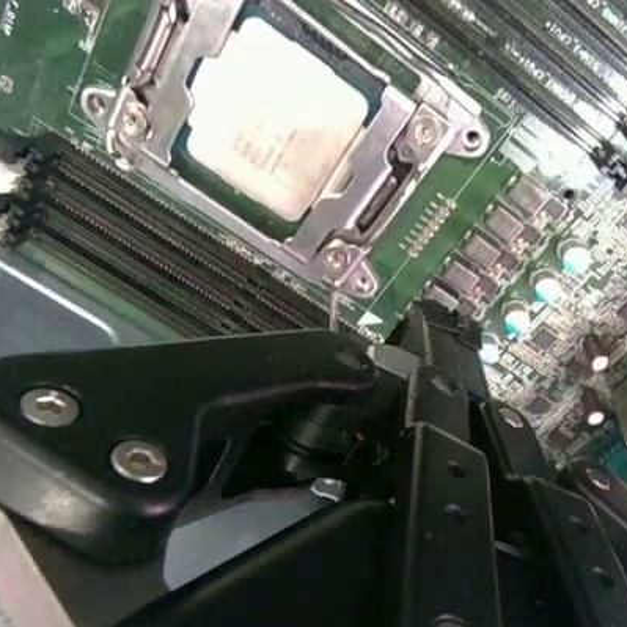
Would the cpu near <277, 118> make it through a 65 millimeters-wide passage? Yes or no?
Yes.
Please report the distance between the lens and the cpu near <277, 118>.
Roughly 170 millimeters.
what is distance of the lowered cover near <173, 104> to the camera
Roughly 171 millimeters.
